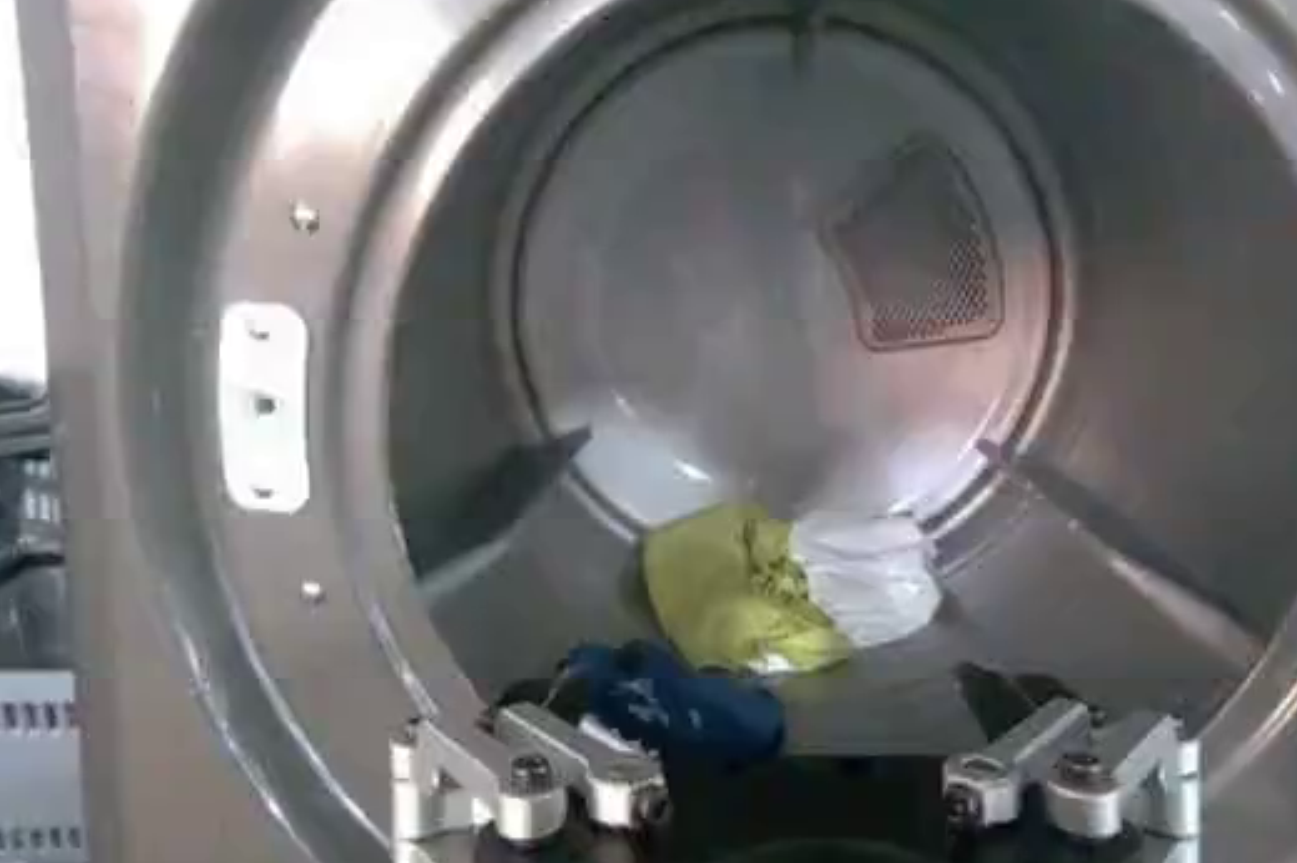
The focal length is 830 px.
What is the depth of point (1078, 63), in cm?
6.5
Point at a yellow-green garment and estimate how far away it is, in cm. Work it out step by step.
Location: (742, 617)
Edges: (669, 635), (800, 568)
Apparent span = √((800 − 669)² + (635 − 568)²) = 147 px
Physical span ≈ 1.5 cm
Distance from the camera = focal length × physical span / apparent span = 830 × 1.5 / 147 = 8.5 cm
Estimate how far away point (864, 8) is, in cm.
7.8
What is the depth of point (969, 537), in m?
0.085
